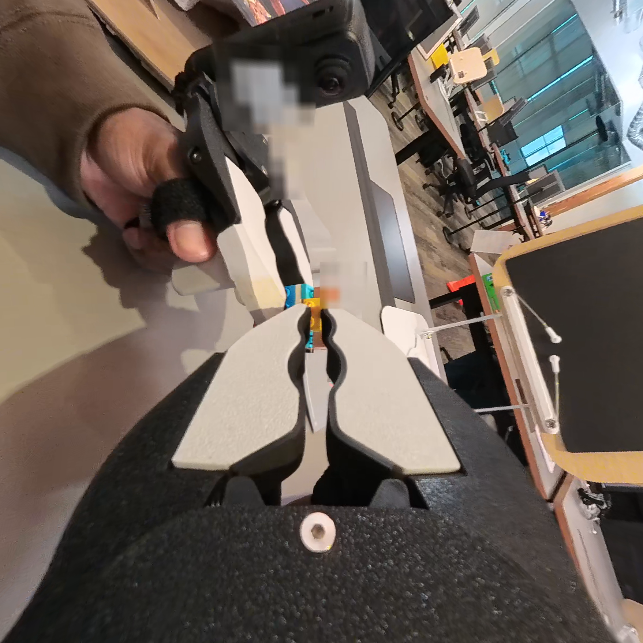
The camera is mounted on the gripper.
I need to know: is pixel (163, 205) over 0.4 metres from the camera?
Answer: No
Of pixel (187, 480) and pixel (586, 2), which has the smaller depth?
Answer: Pixel (187, 480)
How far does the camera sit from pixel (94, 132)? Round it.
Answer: About 0.17 metres
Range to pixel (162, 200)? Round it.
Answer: About 0.14 metres
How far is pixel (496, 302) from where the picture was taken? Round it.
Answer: About 1.54 metres
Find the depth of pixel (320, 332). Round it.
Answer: About 0.14 metres
